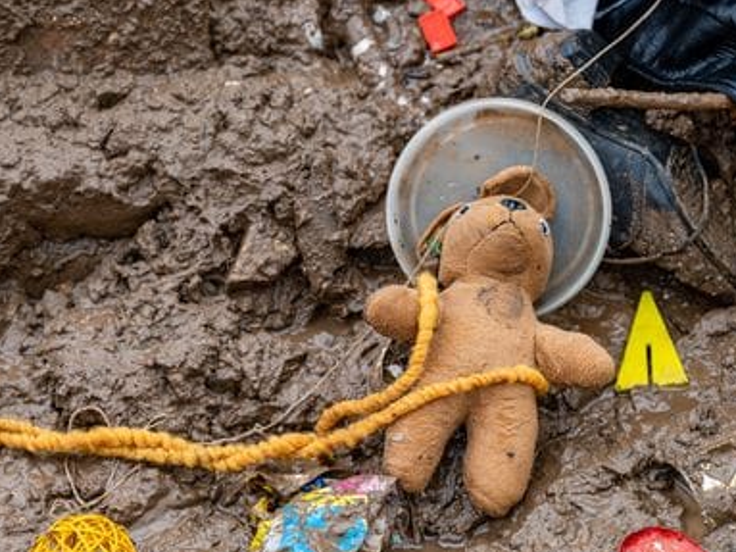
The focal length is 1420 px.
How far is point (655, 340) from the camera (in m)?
3.127
